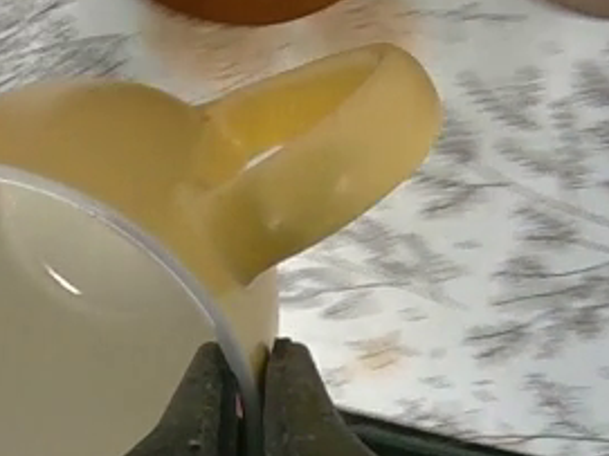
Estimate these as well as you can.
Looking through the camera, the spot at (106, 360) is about 19.9 centimetres away.
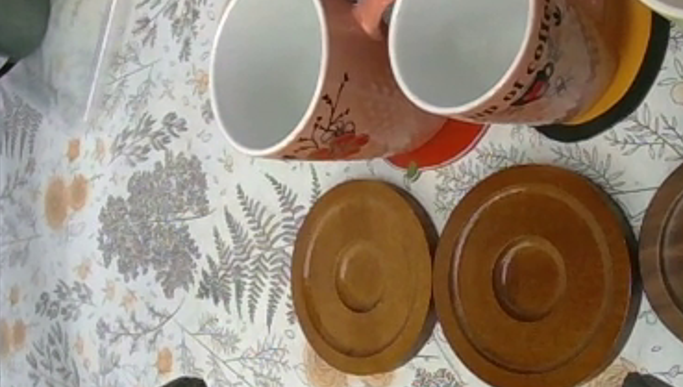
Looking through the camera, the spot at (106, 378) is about 65.8 centimetres away.
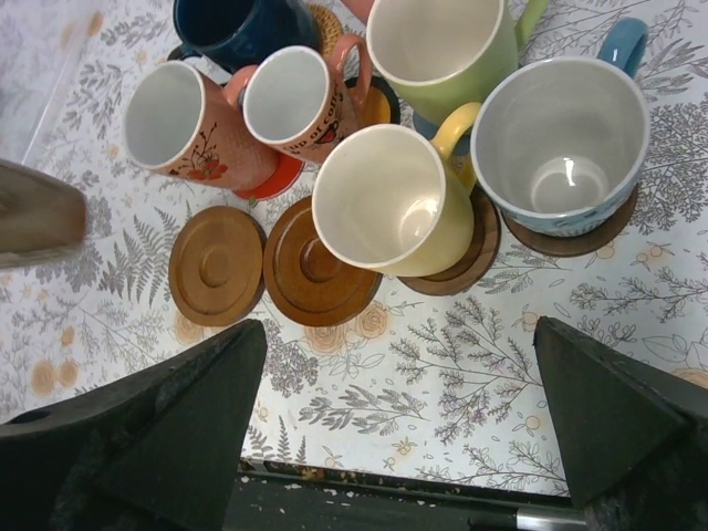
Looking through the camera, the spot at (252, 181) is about 42.0 centimetres away.
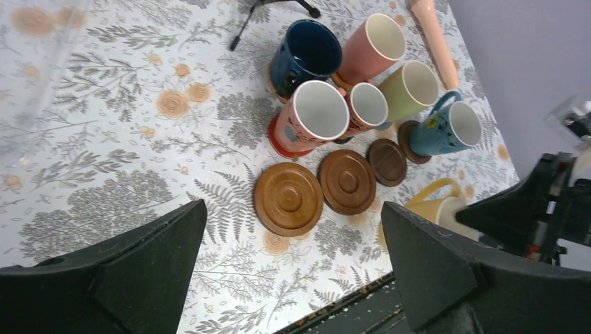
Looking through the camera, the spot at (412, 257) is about 11.0 centimetres away.
